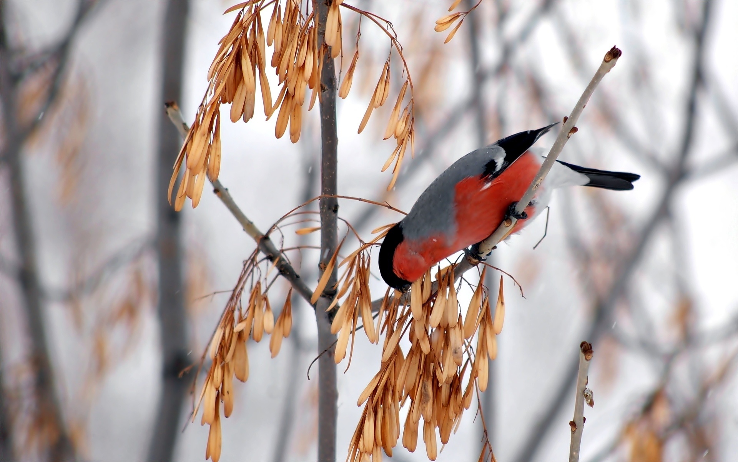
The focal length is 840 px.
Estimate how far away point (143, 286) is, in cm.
69.5
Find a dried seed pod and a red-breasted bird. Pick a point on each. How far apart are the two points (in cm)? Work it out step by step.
Dried seed pod: pixel (474, 309), depth ≈ 39.2 cm
Red-breasted bird: pixel (479, 203), depth ≈ 49.3 cm
Offset across the image ≈ 5.5 cm
Depth offset = 49.3 - 39.2 = 10.1 cm
Distance = √(offset across the image² + depth offset²) = √(5.5² + 10.1²) = 11.5 cm
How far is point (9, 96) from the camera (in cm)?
63.3
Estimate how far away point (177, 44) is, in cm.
56.5
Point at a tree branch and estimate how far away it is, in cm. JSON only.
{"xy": [536, 182], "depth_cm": 38.3}
